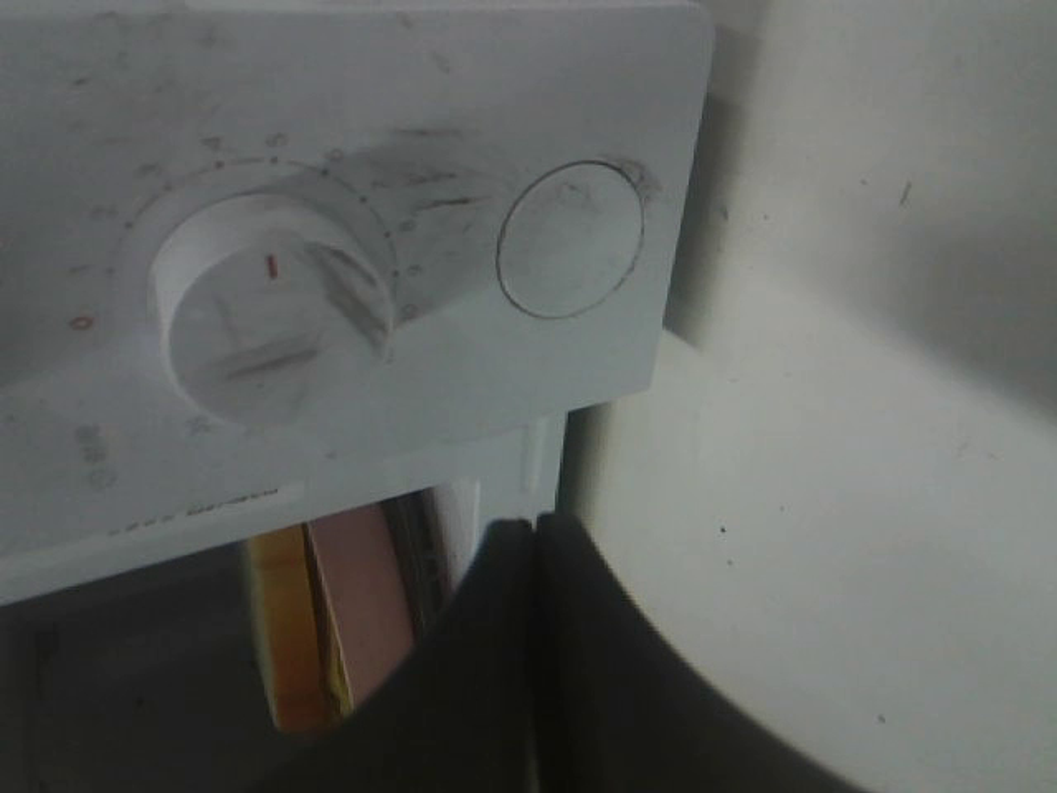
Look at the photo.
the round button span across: 0.03 metres.
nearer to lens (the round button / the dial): The dial.
